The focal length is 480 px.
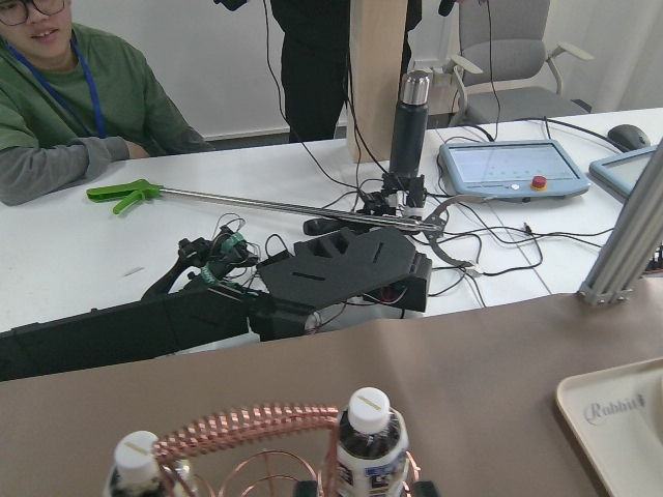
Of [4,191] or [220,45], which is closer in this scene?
[4,191]

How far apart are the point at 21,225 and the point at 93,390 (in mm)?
581

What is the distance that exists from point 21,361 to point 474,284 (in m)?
0.732

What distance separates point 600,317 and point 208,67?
207.3 centimetres

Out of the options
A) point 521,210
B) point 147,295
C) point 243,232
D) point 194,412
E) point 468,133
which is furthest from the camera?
point 468,133

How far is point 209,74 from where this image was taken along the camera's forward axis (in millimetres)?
2282

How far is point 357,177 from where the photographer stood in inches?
45.07

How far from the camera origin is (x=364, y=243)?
78.6 cm

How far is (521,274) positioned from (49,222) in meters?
0.968

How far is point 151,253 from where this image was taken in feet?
3.104

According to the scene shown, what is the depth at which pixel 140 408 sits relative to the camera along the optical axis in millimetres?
594

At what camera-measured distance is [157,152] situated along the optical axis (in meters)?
1.411

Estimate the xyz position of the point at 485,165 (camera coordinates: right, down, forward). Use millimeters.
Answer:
(360, -203, 1134)

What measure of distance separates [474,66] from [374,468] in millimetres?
1869

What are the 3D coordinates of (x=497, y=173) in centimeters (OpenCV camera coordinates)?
(38.1, -17.9, 110.8)

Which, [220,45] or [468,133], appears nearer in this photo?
[468,133]

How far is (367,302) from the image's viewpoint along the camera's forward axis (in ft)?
2.745

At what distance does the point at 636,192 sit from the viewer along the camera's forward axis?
60.1 cm

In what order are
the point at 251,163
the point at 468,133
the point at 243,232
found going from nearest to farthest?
the point at 243,232, the point at 251,163, the point at 468,133

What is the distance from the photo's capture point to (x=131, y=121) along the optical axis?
1.285 meters

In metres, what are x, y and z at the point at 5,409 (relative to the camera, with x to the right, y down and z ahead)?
(-0.402, 0.195, 0.590)

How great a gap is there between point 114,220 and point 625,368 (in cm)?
95.7

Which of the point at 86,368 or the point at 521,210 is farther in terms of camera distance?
the point at 521,210
